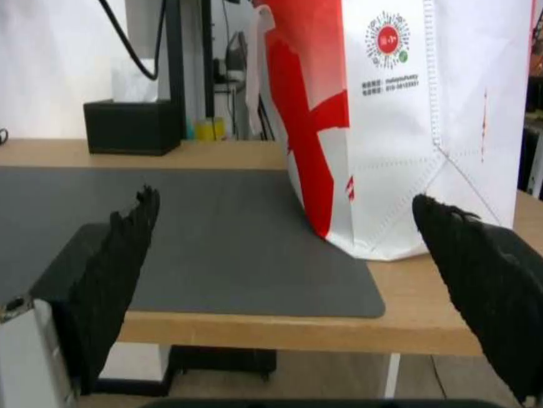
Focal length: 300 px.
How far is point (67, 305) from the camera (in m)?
0.07
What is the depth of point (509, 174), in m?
0.34
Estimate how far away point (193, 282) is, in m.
0.32
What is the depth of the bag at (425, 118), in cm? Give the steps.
True size ≈ 27.9 cm
Opposite edges: (275, 118), (523, 118)
Apparent size = 523 − 275 = 248 px
Distance from the camera = focal length × true size / apparent size = 300 × 27.9 / 248 = 33.8 cm
